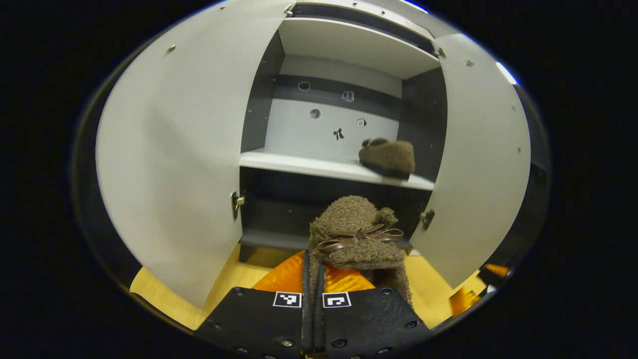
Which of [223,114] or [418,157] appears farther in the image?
[418,157]

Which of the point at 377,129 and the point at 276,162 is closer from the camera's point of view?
the point at 276,162

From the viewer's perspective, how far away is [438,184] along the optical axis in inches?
12.28

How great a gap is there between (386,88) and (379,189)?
0.468 meters

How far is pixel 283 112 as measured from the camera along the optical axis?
0.508 m

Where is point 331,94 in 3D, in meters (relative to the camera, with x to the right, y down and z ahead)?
(0.049, -0.357, 0.488)

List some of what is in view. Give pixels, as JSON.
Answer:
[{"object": "bow", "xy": [356, 235]}]

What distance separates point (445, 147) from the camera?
29.0 cm

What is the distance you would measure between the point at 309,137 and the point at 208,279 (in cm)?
55.2

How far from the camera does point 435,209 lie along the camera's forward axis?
0.309 metres

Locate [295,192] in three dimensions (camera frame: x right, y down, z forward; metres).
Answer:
(-0.085, 0.043, 0.594)

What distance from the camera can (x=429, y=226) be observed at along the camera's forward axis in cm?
31.6

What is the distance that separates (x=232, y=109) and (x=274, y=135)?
0.335 m

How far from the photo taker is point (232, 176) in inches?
10.43

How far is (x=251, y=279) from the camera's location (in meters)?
0.311

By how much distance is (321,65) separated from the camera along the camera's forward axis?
0.432m

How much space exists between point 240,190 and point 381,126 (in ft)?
1.767

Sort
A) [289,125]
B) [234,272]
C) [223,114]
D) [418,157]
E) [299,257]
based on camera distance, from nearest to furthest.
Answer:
1. [299,257]
2. [223,114]
3. [234,272]
4. [418,157]
5. [289,125]
